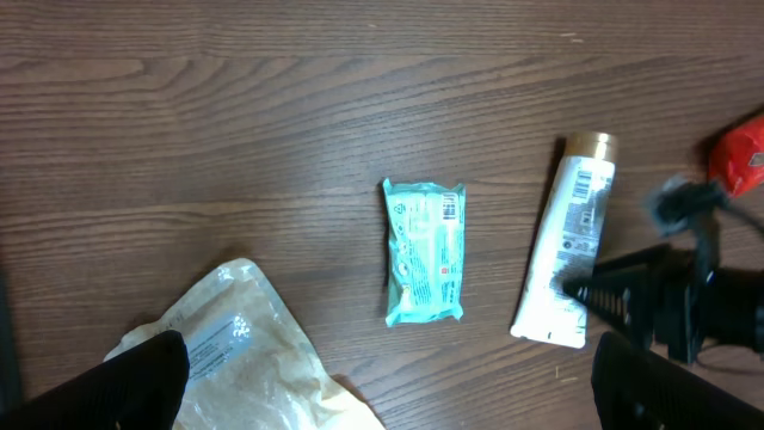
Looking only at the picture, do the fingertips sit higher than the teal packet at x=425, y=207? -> no
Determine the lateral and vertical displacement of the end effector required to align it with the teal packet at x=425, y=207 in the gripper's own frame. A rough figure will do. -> right by 4 cm / down by 7 cm
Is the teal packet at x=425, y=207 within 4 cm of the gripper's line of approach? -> no
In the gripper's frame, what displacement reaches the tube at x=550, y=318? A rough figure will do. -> right by 16 cm / down by 19 cm / forward by 23 cm
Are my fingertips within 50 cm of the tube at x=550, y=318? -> yes
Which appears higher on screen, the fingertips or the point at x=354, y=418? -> the fingertips
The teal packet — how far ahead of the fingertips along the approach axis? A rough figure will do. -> about 25 cm
